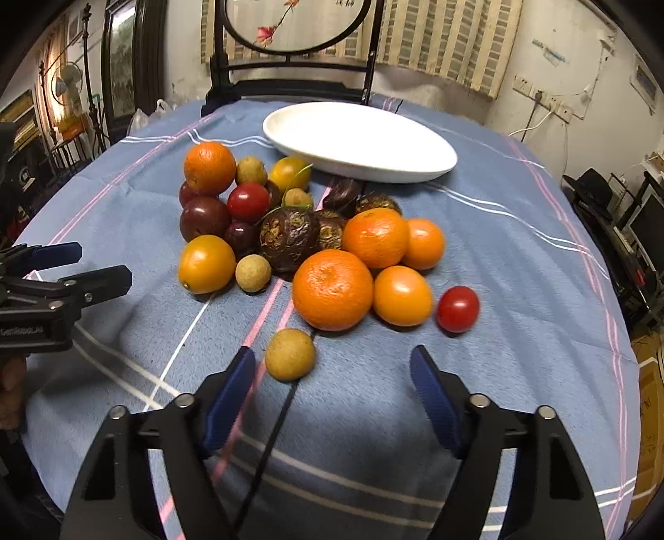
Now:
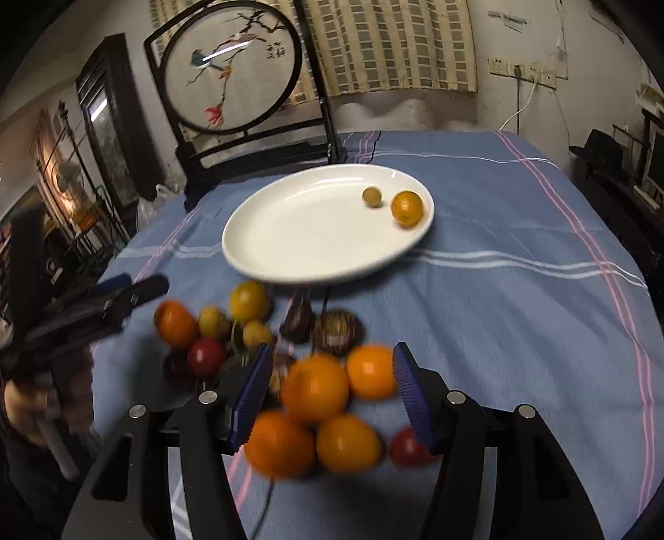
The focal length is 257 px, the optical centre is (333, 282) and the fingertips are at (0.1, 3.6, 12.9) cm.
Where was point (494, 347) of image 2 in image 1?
[500, 262]
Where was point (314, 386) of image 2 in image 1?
[380, 229]
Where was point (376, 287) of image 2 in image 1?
[404, 195]
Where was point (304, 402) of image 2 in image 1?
[369, 243]
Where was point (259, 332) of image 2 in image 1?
[302, 197]
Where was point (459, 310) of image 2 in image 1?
[472, 229]
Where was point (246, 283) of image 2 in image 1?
[290, 159]
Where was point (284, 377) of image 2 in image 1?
[344, 224]
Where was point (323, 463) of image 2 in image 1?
[378, 312]
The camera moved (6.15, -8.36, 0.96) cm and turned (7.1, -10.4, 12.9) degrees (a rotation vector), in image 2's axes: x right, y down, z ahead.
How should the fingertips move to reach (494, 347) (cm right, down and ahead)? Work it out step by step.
Match in image 1: (500, 262)
Lens distortion: too large to triangulate
Depth ≈ 16.5 cm
Right of the camera ≈ 12.4 cm
Down from the camera ≈ 5.0 cm
From the fingertips = (right, down, depth) − fingertips = (12.4, 5.0, 16.5) − (0.1, 3.6, 12.9) = (12.3, 1.4, 3.6) cm
Between the fingers? no
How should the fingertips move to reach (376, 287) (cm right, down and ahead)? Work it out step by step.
Match in image 1: (404, 195)
Lens distortion: too large to triangulate
Depth ≈ 23.3 cm
Right of the camera = (x − centre x) × depth / focal length = (376 − 333) × 23.3 / 257 = 3.9 cm
Down from the camera = (y − centre y) × depth / focal length = (287 − 282) × 23.3 / 257 = 0.5 cm
From the fingertips = (right, down, depth) − fingertips = (3.9, 0.5, 23.3) − (0.1, 3.6, 12.9) = (3.8, -3.1, 10.4) cm
Between the fingers? no
